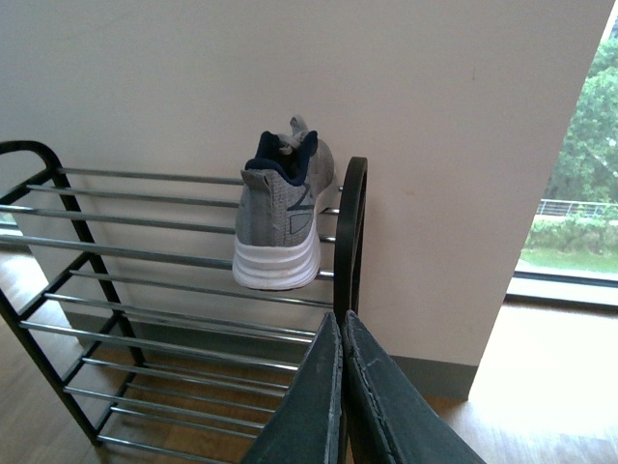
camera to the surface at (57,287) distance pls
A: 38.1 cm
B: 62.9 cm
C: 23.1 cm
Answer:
B
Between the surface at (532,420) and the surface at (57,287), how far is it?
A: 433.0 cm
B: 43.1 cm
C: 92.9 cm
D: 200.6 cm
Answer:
C
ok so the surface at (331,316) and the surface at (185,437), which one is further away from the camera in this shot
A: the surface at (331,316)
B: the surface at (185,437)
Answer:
B
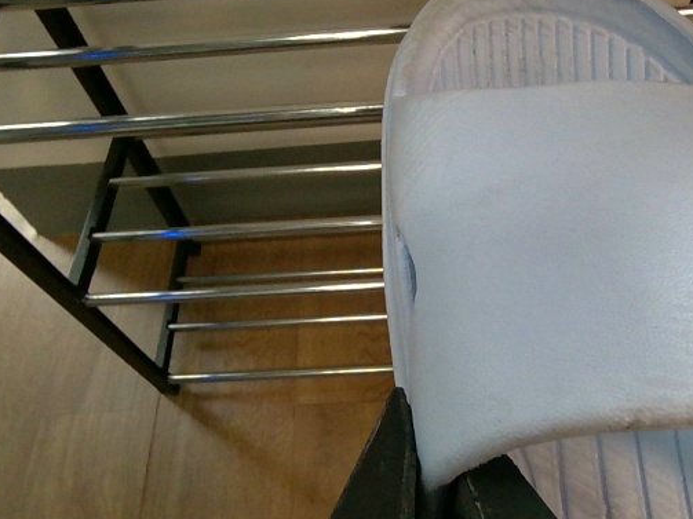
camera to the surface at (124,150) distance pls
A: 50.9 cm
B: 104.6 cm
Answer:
A
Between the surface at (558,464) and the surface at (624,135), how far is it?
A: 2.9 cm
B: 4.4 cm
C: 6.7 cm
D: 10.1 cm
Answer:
C
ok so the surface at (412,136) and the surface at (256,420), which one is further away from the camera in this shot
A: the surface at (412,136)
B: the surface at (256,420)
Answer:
B
